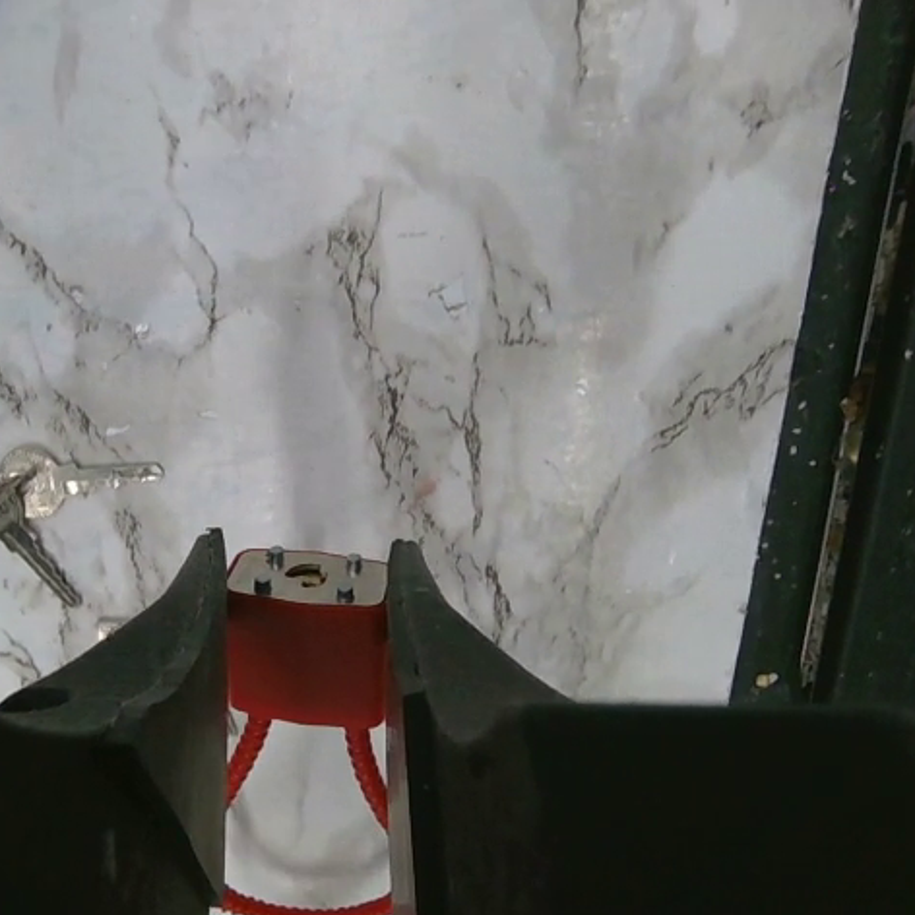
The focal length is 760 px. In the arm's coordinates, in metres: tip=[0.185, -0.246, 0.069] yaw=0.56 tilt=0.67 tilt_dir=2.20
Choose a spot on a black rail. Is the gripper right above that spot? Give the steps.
Black rail: pixel (871, 378)
Where the gripper would land: (341, 491)
Error right in the image ≈ 0.140 m
Error up in the image ≈ 0.029 m
Image right, in the arm's axes = (cos(yaw), sin(yaw)) = (cos(0.56), sin(0.56)) = (0.847, 0.531)
Image up, in the arm's axes = (-sin(yaw), cos(yaw)) = (-0.531, 0.847)
Move = error right × image right + error up × image up = 0.140 × (0.847, 0.531) + 0.029 × (-0.531, 0.847) = (0.103, 0.099) m
New position = tip + move = (0.185, -0.246) + (0.103, 0.099) = (0.288, -0.147) m
Length of the move = √(0.103² + 0.099²) = 0.143 m
Lined up (within 0.02 m)? 0.143 ≥ 0.02, so no
